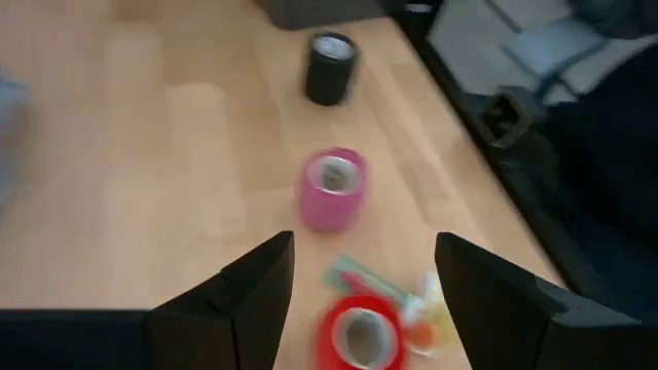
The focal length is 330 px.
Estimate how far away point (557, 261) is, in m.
0.29
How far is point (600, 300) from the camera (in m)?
0.28
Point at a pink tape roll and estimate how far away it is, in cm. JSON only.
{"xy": [334, 169], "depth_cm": 23.9}
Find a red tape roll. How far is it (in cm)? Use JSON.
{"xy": [362, 306], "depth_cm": 19.2}
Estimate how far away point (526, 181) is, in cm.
32.4
